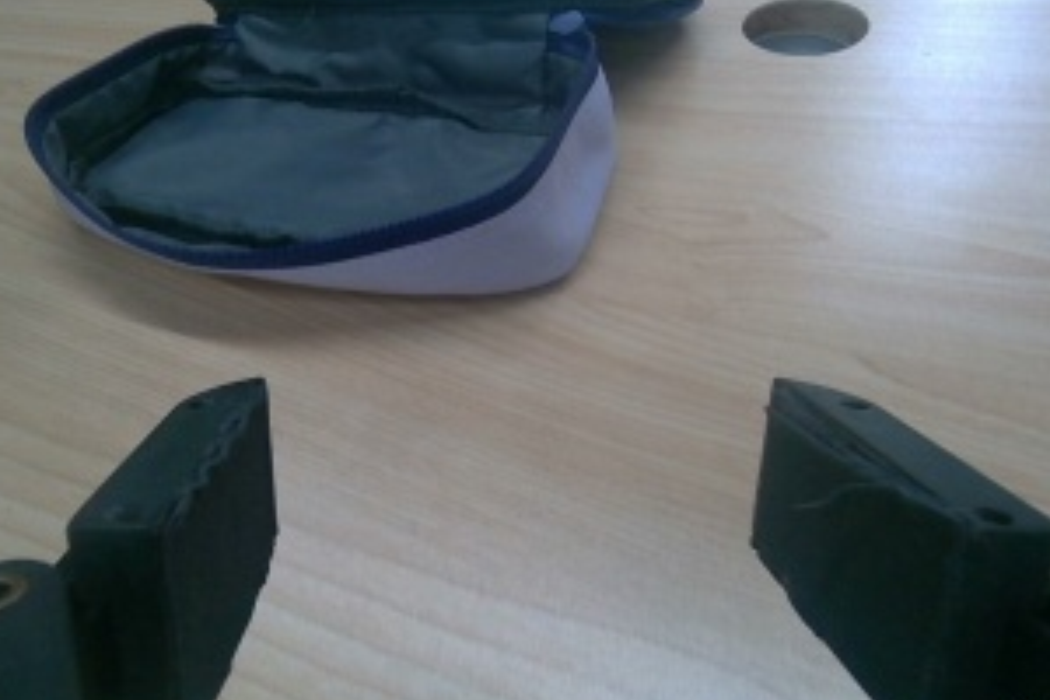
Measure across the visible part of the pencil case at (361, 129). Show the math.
Actual span ≈ 21.6 cm
Opposite edges: (26, 129), (610, 129)
Span in pixels = 610 − 26 = 584 px
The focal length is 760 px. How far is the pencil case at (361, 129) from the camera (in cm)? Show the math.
Depth = focal length × actual span / span in pixels = 760 × 21.6 / 584 = 28.1 cm
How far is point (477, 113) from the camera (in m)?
0.30
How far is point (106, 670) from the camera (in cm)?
6.8
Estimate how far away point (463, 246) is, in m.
0.22
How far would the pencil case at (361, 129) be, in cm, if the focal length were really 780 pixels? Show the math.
Depth = focal length × actual span / span in pixels = 780 × 21.6 / 584 = 28.8 cm
